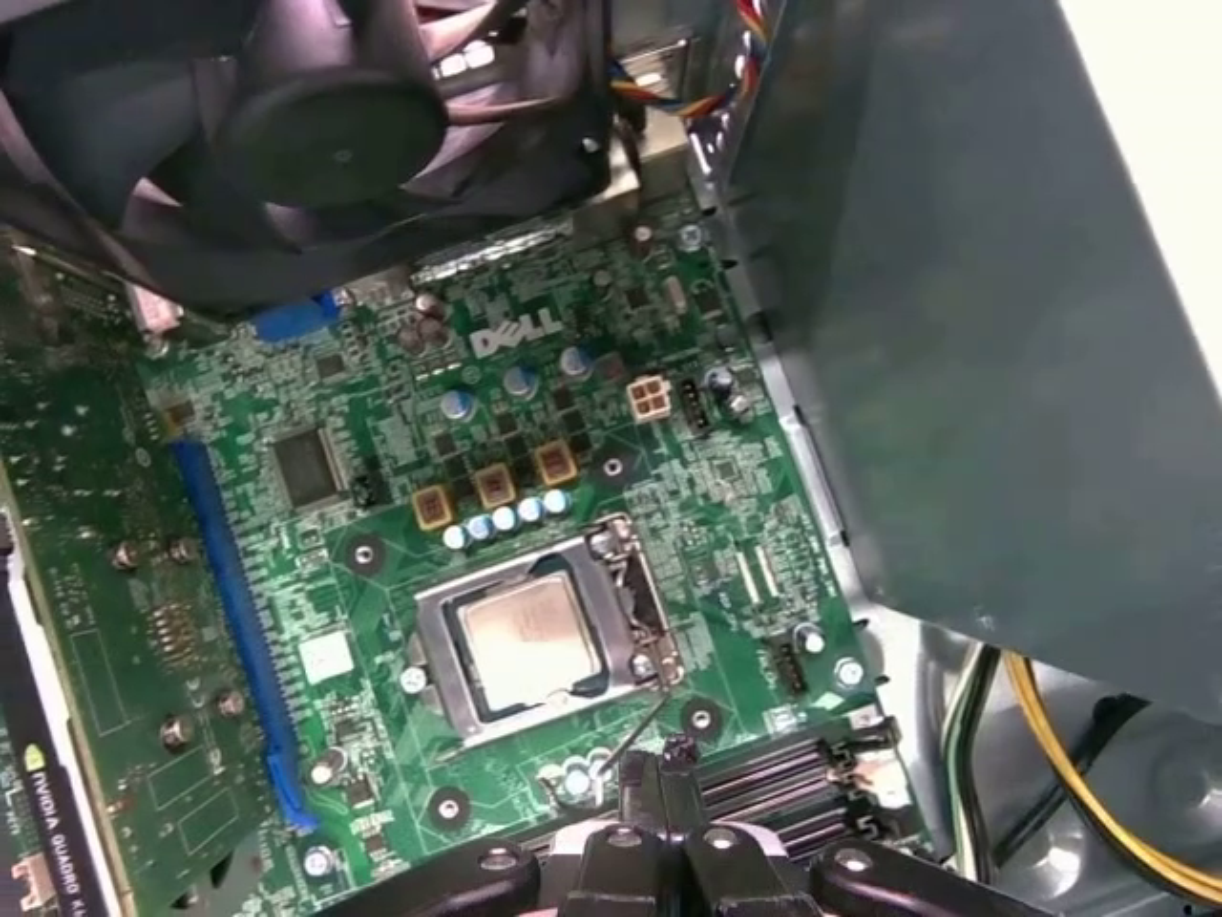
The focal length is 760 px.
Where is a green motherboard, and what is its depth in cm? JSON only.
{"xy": [516, 516], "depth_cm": 21.1}
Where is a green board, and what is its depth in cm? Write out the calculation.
Pixel: (711, 497)
Edge pixels: (263, 622), (785, 440)
Apparent size = √((785 − 263)² + (622 − 440)²) = 553 px
Physical size ≈ 15.8 cm
Depth = focal length × physical size / apparent size = 760 × 15.8 / 553 = 21.7 cm
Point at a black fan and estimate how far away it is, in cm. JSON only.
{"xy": [243, 153], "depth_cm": 11.5}
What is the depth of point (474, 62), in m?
0.163
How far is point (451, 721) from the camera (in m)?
0.210
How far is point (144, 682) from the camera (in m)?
0.162
